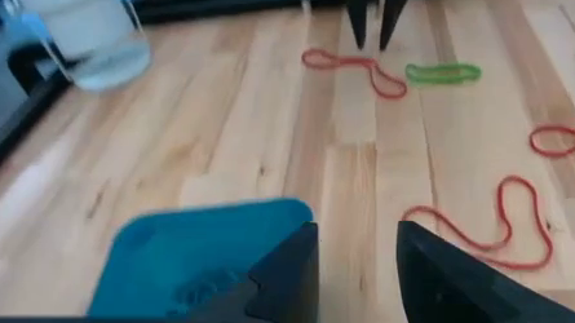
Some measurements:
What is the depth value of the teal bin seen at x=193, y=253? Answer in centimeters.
29.9 centimeters

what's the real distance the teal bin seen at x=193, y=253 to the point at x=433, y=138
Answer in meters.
0.224 meters

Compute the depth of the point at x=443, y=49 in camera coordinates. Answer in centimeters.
46.4 centimeters

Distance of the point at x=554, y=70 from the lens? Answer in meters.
0.396 meters

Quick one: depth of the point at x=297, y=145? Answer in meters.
0.399 meters

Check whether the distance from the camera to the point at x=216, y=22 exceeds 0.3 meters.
Yes

